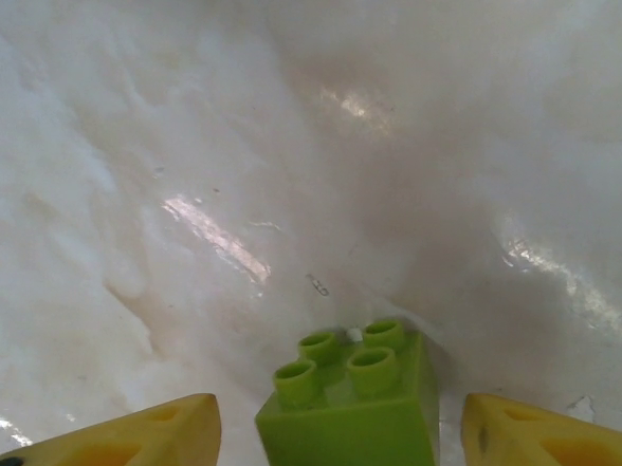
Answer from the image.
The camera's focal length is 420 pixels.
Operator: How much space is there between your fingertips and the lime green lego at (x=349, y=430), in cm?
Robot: 1.5
